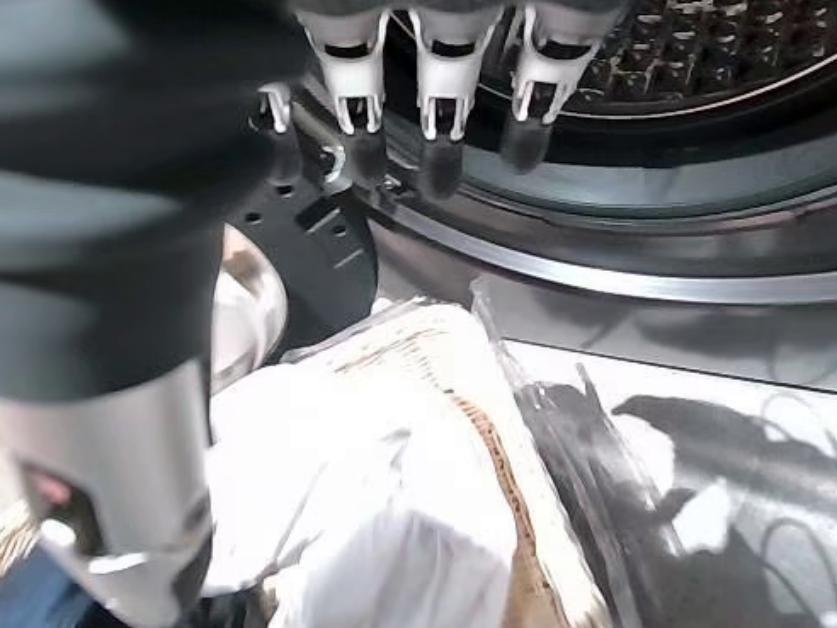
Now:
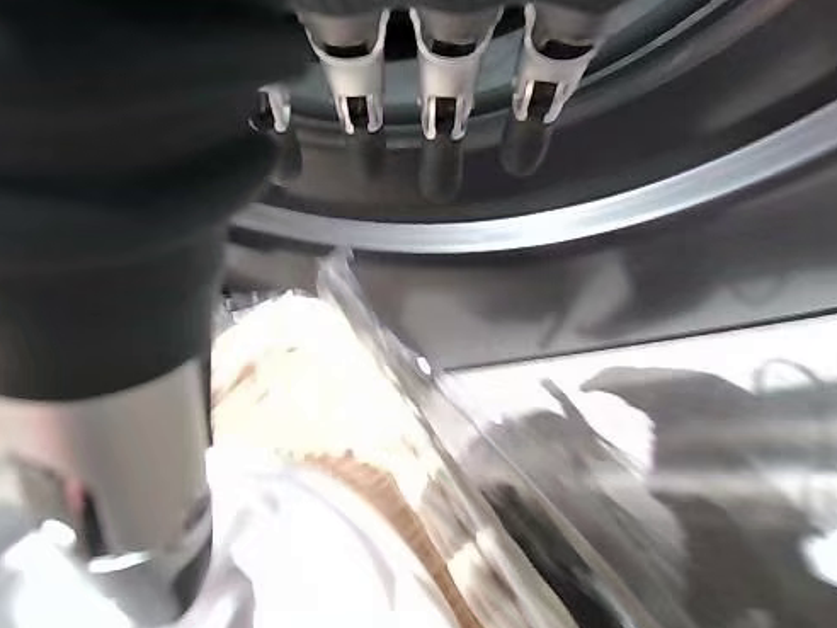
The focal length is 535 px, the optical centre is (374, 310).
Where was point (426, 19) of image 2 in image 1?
on the gripper
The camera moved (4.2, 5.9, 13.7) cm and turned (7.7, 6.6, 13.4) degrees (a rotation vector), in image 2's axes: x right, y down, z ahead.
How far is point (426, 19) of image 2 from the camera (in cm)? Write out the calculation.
Same point in image 1: it moves with the camera, so can't triangulate
Estimated depth ≈ 11.7 cm
